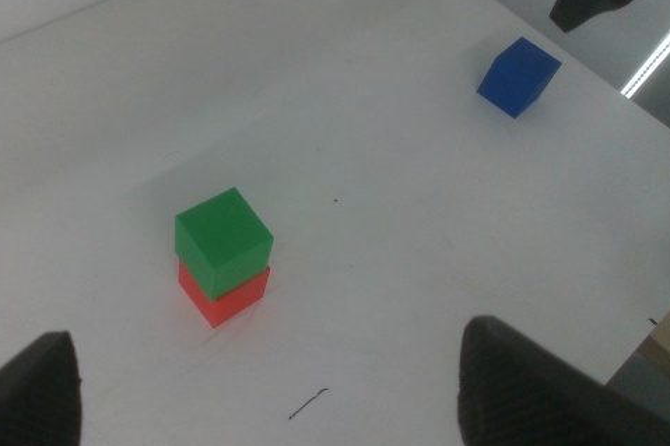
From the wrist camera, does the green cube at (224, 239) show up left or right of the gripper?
Confirmed: left.
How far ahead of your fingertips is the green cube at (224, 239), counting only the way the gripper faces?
It's 30.1 centimetres.
